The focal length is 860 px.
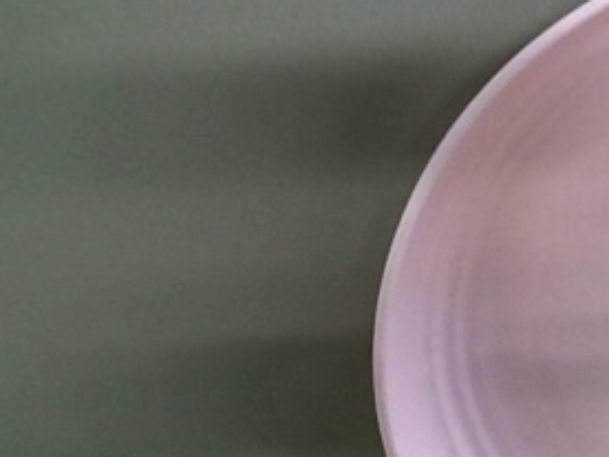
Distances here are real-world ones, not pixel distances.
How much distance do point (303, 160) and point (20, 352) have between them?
93 millimetres

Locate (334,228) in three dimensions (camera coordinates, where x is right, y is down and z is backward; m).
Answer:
(0.008, 0.000, -0.222)

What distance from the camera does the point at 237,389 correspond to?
239mm

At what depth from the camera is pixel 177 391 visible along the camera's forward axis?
24.2 cm

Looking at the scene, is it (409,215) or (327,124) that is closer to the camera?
(409,215)

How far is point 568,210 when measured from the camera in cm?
20.0

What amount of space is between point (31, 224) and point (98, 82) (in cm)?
4.2

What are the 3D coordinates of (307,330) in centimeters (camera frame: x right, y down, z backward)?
(0.2, 2.6, -23.1)

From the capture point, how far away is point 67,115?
0.224 metres

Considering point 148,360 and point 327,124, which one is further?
point 148,360

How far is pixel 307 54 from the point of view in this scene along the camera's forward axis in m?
0.209

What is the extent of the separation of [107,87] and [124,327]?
0.064 m

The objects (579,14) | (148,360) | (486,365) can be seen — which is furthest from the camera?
(148,360)

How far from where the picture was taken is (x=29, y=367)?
24.6cm

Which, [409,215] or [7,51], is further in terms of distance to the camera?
[7,51]

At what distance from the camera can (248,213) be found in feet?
0.735

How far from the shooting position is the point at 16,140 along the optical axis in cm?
22.8

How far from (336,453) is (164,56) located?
11.5 centimetres

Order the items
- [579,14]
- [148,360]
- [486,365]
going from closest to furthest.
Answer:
[579,14]
[486,365]
[148,360]

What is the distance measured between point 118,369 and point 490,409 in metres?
0.100

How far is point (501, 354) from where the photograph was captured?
21.4 centimetres

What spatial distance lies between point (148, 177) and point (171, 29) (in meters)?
0.038

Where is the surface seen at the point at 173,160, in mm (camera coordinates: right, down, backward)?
(-32, -18, -223)
